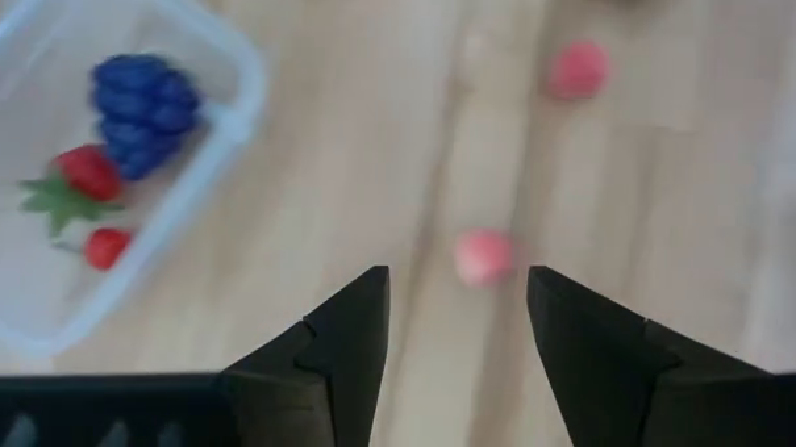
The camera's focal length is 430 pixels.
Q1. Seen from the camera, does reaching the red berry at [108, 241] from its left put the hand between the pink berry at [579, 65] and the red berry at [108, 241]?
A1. no

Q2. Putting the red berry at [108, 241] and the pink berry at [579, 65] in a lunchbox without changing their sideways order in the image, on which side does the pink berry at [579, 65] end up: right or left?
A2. right

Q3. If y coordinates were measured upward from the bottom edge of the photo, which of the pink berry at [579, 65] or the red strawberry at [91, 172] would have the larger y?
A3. the pink berry

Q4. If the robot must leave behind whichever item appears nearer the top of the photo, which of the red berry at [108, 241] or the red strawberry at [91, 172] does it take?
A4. the red berry

